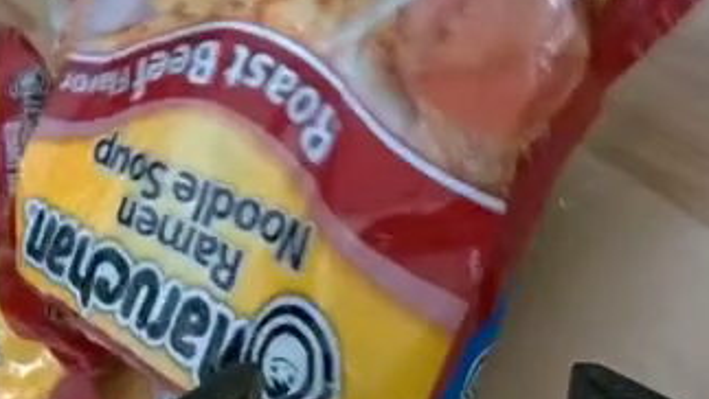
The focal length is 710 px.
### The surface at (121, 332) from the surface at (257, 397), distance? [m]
0.070 metres

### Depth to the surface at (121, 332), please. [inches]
6.2 inches

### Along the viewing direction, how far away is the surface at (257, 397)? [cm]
9.8 centimetres

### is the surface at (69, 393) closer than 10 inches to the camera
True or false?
true

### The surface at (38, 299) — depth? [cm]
18.6 centimetres

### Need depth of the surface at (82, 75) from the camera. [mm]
181 millimetres

